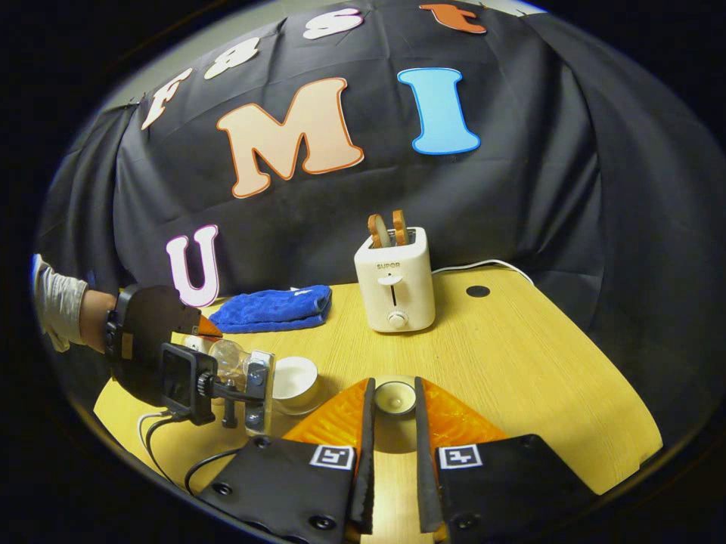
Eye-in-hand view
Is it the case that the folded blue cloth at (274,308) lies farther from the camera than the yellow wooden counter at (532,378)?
Yes
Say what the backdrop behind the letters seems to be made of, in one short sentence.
It seems to be made of black fabric.
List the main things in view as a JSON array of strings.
["toaster", "bread slices", "blue cloth", "white bowl", "large letters", "black curtain", "table", "gripper", "gloved hand"]
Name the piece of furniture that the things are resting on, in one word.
Table
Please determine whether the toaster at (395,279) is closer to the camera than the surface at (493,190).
Yes
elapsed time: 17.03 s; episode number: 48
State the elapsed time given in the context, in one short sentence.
The elapsed time is 17.03 s.
